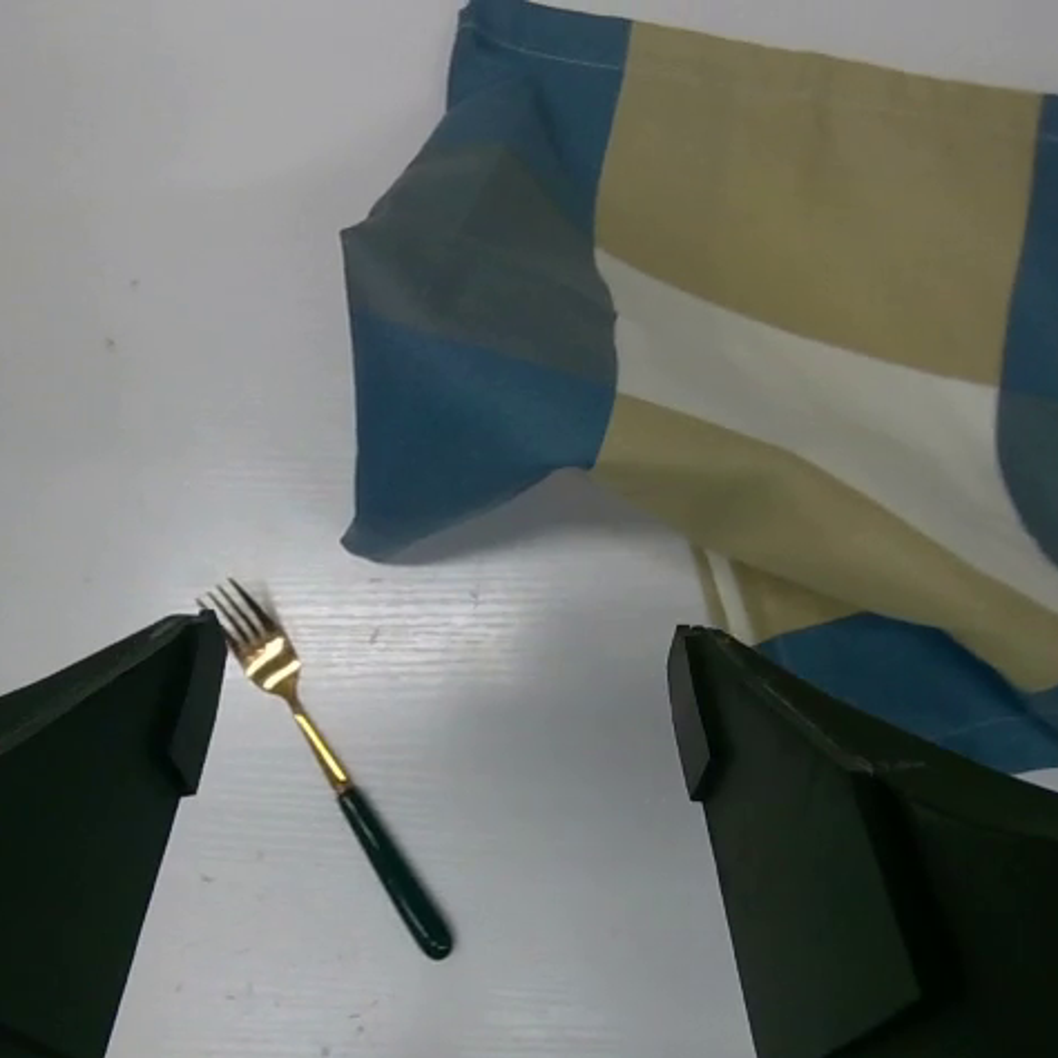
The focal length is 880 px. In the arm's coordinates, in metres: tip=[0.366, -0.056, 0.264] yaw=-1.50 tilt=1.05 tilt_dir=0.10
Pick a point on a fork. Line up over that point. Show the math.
Fork: pixel (260, 646)
Spot straight below the gripper: (492, 670)
Gap right in the picture: about -0.108 m
Gap up in the picture: about 0.010 m
Picture right, in the arm's axes = (cos(yaw), sin(yaw)) = (cos(-1.50), sin(-1.50)) = (0.071, -0.997)
Picture up, in the arm's axes = (-sin(yaw), cos(yaw)) = (0.997, 0.071)
Move = gap right * picture right + gap up * picture up = -0.108 * (0.071, -0.997) + 0.010 * (0.997, 0.071) = (0.002, 0.108) m
Goal = tip + move = (0.366, -0.056) + (0.002, 0.108) = (0.368, 0.052) m
Distance to move = sqrt(0.002^2 + 0.108^2) = 0.108 m
Lined up before the move (within 0.02 m)? 0.108 >= 0.02, so no
